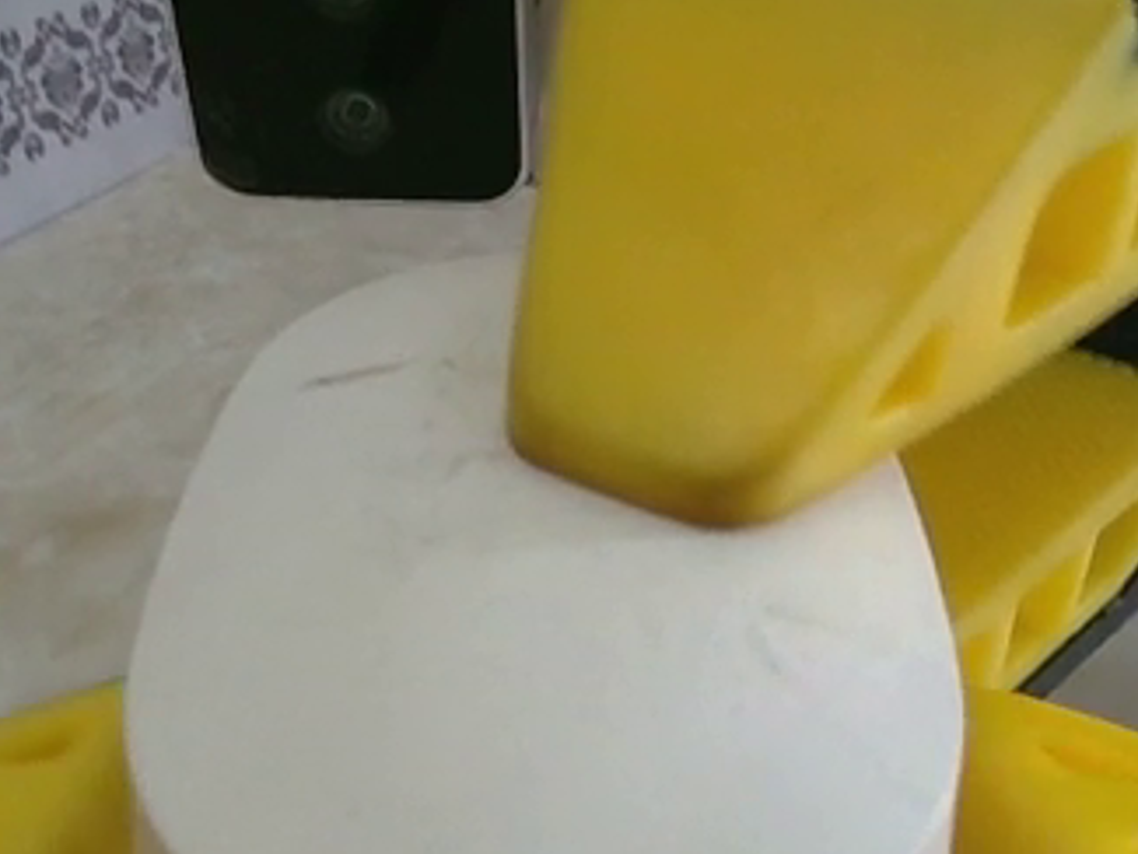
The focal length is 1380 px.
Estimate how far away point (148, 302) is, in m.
0.632
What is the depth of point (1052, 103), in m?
0.070
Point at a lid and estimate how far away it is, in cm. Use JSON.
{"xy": [537, 782], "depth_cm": 6.1}
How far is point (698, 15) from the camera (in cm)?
7.8
